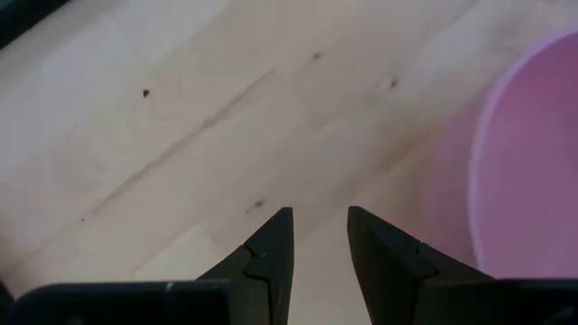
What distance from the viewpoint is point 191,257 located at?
6.75 inches

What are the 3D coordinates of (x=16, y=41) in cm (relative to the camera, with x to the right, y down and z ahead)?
(-17.0, -7.7, 18.0)

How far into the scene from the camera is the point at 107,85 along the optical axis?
179mm

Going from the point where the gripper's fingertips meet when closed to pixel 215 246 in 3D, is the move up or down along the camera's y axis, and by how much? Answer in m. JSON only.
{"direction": "down", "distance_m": 0.029}

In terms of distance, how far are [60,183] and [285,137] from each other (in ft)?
0.453

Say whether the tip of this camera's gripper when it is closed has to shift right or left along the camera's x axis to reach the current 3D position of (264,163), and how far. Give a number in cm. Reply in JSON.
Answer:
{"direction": "left", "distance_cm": 2.6}

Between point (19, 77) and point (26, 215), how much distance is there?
0.279 feet

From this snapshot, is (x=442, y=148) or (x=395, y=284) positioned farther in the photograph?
(x=442, y=148)

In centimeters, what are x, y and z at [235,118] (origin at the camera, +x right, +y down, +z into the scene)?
(-3.4, -2.8, 17.8)

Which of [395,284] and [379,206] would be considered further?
[379,206]

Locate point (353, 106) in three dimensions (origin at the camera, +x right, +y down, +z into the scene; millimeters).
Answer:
(38, -36, 179)

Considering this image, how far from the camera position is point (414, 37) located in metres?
0.182

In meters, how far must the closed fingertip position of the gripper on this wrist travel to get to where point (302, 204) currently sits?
0.065

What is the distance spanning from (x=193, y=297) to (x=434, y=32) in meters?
0.205

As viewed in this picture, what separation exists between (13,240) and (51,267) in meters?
0.027

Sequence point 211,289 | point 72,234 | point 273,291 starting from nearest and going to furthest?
point 211,289 → point 273,291 → point 72,234

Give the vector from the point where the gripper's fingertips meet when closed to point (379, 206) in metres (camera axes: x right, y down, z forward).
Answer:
(0.043, 0.005, 0.065)

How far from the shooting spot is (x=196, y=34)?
0.595 ft

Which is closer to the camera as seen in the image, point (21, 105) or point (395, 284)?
point (395, 284)

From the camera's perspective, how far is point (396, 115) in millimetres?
178

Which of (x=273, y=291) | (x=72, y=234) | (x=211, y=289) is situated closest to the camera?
(x=211, y=289)

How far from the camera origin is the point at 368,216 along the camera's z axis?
0.095 metres

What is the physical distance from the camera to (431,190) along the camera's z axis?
0.575ft

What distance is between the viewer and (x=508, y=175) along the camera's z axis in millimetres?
176

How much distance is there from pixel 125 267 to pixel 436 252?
17.2 centimetres

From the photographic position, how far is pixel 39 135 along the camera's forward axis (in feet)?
0.578

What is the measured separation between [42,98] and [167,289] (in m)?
0.206
